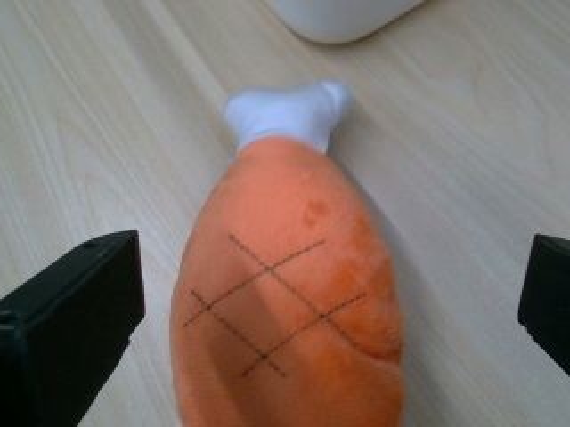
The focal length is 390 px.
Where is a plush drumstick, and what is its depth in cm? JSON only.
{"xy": [294, 294], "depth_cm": 11.5}
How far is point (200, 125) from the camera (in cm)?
19.0
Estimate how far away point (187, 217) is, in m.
0.18
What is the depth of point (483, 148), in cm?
17.1
